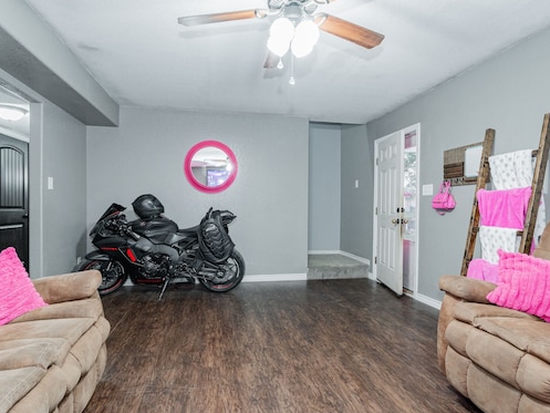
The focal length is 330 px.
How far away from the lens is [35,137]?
308cm

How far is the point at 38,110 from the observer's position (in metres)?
3.10

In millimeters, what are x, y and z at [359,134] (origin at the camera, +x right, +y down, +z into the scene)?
(1379, -1178, 5440)

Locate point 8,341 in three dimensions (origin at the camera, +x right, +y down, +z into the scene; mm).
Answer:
(-1107, 561, 1347)

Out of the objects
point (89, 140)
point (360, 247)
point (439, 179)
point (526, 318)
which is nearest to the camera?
point (526, 318)

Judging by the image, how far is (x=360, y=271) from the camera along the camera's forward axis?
4.91 m

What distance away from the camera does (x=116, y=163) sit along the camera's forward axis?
14.1 feet

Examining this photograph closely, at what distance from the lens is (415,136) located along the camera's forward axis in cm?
397

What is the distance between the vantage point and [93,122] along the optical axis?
4.03 metres

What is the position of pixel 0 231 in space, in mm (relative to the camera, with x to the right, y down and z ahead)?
(-3579, 334, 4246)

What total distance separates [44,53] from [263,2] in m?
1.60

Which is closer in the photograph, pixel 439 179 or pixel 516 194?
pixel 516 194

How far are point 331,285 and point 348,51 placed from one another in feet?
9.52

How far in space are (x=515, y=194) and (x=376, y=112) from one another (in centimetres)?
239

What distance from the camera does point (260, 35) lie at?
8.19 feet

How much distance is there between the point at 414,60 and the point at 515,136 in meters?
1.03

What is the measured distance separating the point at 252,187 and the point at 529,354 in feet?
11.8

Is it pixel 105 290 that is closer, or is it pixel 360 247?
pixel 105 290

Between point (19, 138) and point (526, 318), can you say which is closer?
point (526, 318)

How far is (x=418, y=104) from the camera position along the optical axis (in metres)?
3.84

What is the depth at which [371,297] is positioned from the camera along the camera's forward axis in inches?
153

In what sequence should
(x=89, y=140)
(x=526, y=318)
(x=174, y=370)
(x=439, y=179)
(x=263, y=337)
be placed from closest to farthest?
(x=526, y=318), (x=174, y=370), (x=263, y=337), (x=439, y=179), (x=89, y=140)

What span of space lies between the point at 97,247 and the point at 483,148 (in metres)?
4.00
